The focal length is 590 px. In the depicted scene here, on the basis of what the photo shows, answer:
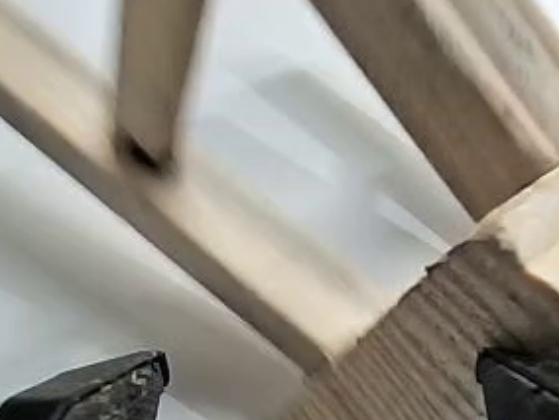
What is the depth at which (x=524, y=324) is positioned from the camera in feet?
0.281

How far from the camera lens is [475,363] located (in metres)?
0.095

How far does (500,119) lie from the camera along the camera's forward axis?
125mm

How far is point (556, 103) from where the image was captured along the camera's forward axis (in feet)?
0.440

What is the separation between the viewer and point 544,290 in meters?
0.082

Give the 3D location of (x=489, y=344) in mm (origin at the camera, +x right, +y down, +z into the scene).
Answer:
(33, 21, 91)

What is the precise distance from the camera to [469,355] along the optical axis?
9.5cm

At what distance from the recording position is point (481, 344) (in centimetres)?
9.2

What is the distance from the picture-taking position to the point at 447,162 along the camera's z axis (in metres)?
0.132

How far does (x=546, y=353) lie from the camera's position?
0.084 metres
